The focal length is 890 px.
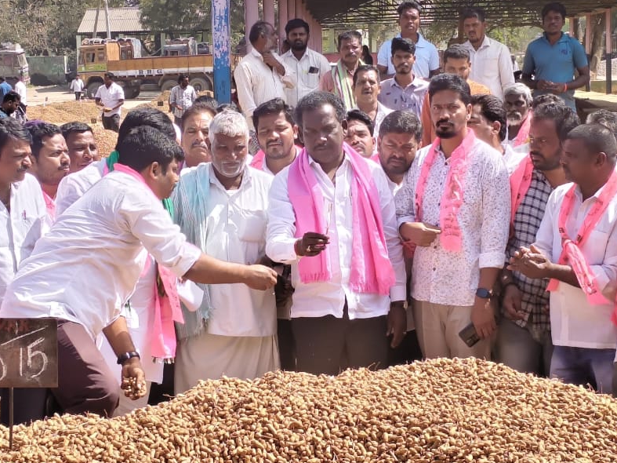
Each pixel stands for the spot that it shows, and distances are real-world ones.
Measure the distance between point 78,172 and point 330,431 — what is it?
8.16 feet

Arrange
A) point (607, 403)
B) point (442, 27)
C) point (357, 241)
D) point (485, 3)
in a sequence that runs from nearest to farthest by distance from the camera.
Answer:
point (607, 403) < point (357, 241) < point (485, 3) < point (442, 27)

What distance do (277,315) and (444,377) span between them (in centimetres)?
133

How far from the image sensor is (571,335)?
372cm

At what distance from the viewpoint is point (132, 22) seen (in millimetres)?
48446

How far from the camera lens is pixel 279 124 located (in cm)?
448

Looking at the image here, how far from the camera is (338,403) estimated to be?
2.80 metres

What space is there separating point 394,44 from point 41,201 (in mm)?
2934

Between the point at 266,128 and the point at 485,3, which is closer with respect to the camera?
the point at 266,128

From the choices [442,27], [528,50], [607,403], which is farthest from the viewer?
[442,27]

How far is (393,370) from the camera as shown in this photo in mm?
3170

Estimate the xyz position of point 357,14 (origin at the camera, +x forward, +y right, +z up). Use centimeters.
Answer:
(2911, 159, 709)

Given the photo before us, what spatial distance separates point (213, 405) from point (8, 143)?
67.6 inches

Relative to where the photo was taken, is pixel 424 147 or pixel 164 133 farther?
pixel 424 147

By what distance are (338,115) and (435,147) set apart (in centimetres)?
49

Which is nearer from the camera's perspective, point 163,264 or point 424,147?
point 163,264

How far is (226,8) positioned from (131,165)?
18.6 feet

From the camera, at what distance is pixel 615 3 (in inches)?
996

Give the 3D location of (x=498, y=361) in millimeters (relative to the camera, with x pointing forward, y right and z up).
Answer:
(4247, 897, -613)

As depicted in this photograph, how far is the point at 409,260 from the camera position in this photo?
4.37 m

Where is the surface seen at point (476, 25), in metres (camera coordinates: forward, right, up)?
(6.85, 1.29, 1.58)

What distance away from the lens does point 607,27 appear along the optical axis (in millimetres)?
26767

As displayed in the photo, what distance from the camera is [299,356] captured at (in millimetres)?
4133
